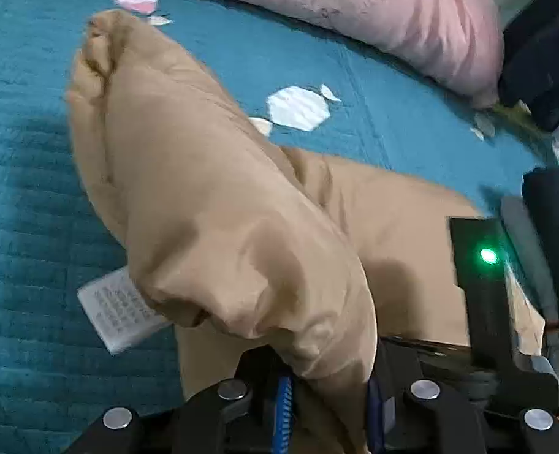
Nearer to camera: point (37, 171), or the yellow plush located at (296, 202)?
Yellow plush not found
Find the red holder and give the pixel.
No red holder visible
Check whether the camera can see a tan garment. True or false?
True
